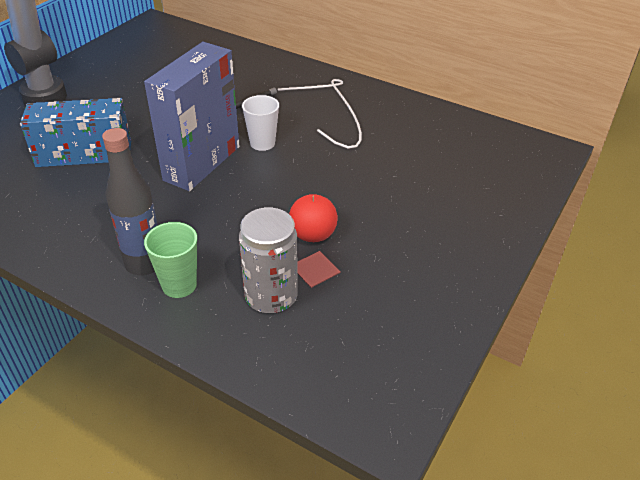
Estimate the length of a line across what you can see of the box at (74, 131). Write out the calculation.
Physical size ≈ 10.7 cm
Edge pixels: (73, 101), (77, 163)
Size in the image = sqrt((77 - 73)^2 + (163 - 101)^2) = 62 px
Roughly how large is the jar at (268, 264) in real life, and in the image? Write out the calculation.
Physical size ≈ 14.9 cm
Edge pixels: (267, 208), (269, 312)
Size in the image = sqrt((269 - 267)^2 + (312 - 208)^2) = 104 px
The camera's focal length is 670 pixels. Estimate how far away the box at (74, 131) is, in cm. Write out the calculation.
Distance from the camera = focal length * physical size / size in the image = 670 * 10.7 / 62 = 115.6 cm
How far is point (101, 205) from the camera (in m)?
1.11
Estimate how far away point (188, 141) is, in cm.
108.4
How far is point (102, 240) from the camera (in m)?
1.05
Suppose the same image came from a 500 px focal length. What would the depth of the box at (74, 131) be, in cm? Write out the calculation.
Distance from the camera = focal length * physical size / size in the image = 500 * 10.7 / 62 = 86.3 cm
